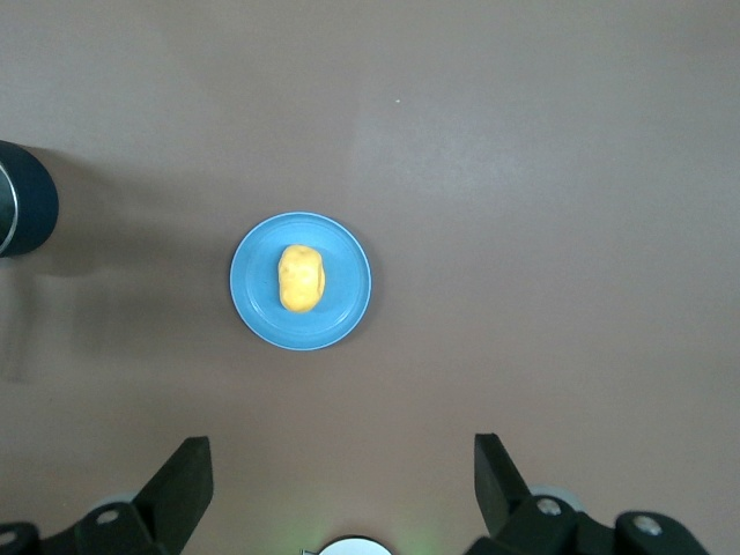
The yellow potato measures 6.1cm across.
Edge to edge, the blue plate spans 20.0cm.
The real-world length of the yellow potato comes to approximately 9.0cm.
